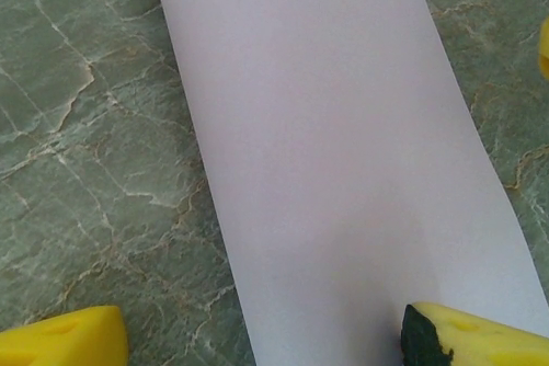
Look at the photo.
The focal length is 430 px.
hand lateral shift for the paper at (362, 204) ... right 2.6cm
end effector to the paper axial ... 2.7cm
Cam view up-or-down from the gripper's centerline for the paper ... up
